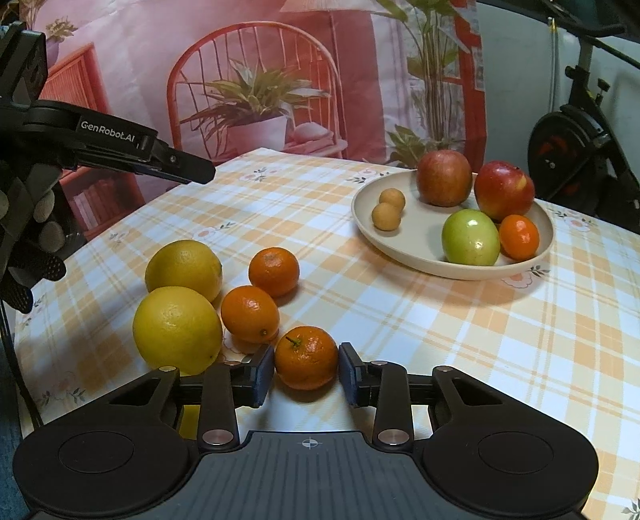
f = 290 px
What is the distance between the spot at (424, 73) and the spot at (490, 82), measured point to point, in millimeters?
That's roughly 592 mm.
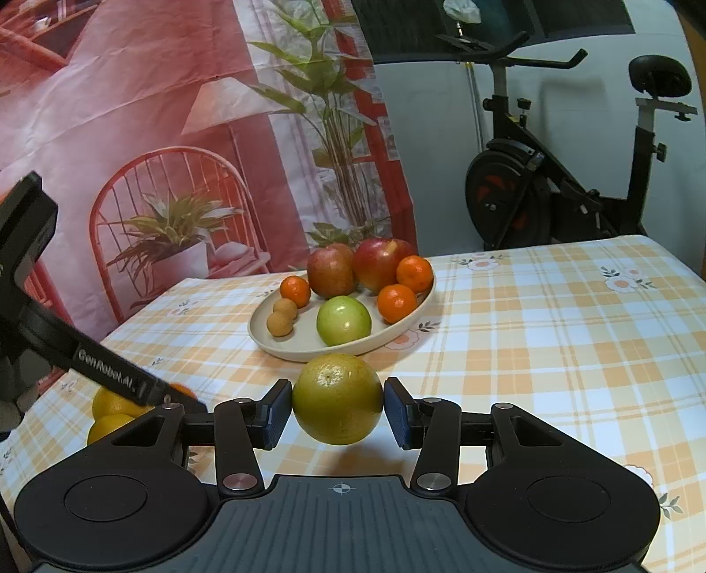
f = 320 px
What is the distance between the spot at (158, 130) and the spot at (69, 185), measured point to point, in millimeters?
That's roughly 242 mm.
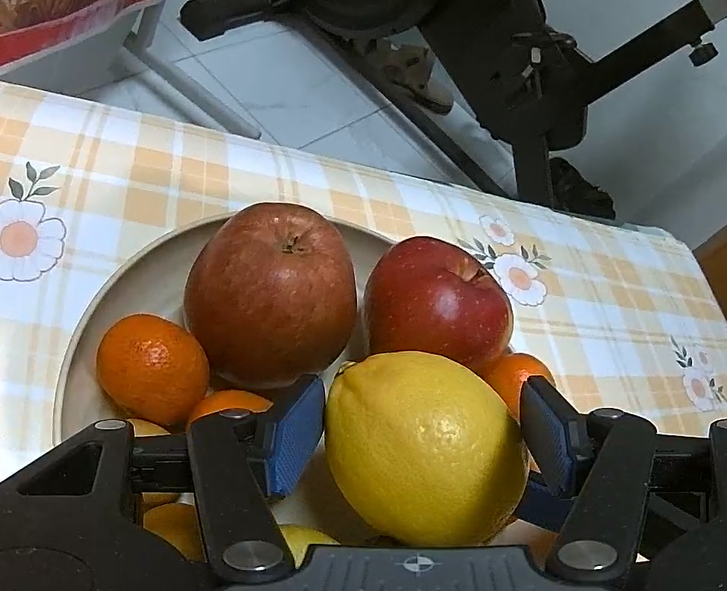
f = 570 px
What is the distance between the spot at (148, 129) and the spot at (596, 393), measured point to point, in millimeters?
That's roughly 284 mm.
